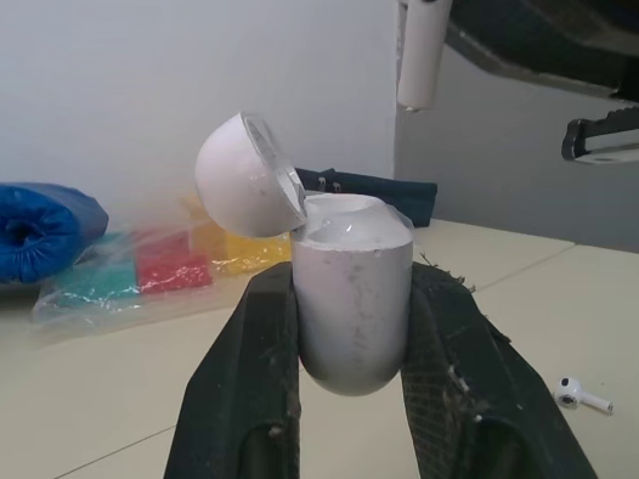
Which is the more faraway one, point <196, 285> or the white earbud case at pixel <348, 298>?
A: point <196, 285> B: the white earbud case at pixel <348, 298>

A

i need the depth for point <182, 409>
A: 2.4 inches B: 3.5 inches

A

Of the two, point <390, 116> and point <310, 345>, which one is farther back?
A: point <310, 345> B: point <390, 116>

B

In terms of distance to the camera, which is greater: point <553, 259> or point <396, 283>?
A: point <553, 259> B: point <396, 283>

A

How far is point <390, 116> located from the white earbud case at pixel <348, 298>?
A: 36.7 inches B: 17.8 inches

A

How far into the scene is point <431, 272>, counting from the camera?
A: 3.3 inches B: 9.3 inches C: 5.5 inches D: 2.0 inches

A

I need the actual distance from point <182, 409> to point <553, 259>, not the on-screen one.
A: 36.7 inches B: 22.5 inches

B

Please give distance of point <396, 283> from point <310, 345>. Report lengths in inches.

0.7 inches

